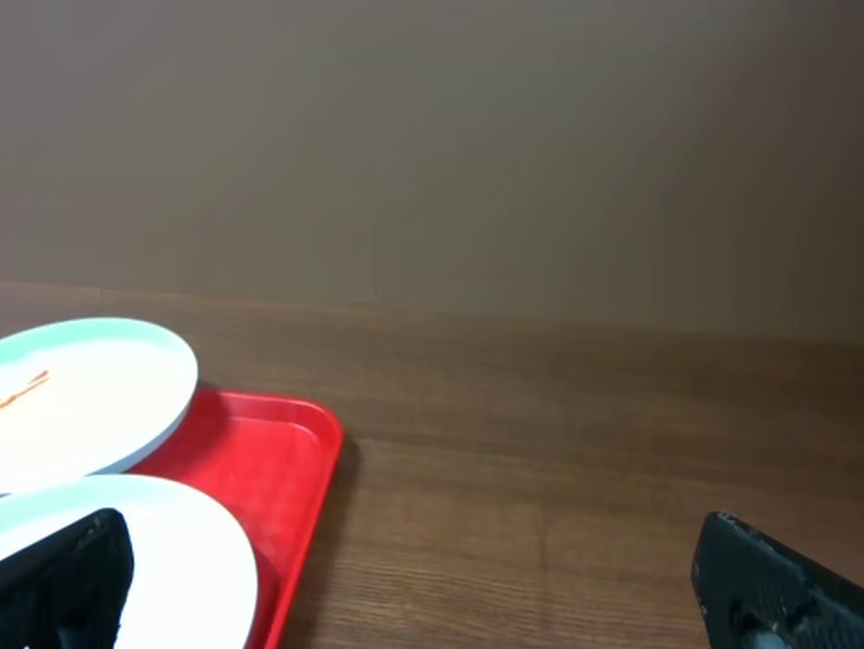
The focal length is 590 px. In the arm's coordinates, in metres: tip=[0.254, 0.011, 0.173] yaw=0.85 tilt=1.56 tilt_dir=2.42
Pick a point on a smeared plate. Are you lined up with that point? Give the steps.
Smeared plate: at (58, 405)
Spot straight below the gripper: below the image
Error right in the image ≈ -0.248 m
Error up in the image ≈ 0.284 m
Image right, in the arm's axes = (cos(yaw), sin(yaw)) = (cos(0.85), sin(0.85)) = (0.660, 0.751)
Image up, in the arm's axes = (-sin(yaw), cos(yaw)) = (-0.751, 0.660)
Move = error right * image right + error up * image up = -0.248 * (0.660, 0.751) + 0.284 * (-0.751, 0.660) = (-0.377, 0.001) m
Goal = tip + move = (0.254, 0.011) + (-0.377, 0.001) = (-0.123, 0.012) m
Length of the move = sqrt((-0.377)^2 + 0.001^2) = 0.377 m
Lined up (within 0.02 m)? 0.377 >= 0.02, so no
